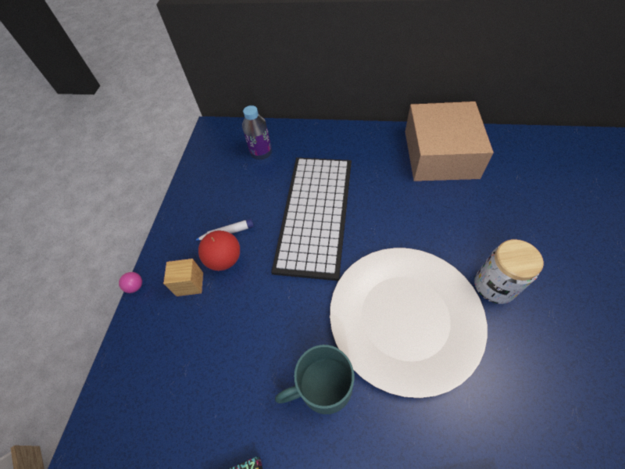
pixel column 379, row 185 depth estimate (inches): 31
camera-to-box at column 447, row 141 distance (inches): 29
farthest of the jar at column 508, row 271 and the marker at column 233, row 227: marker
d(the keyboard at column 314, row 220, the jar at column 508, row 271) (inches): 14
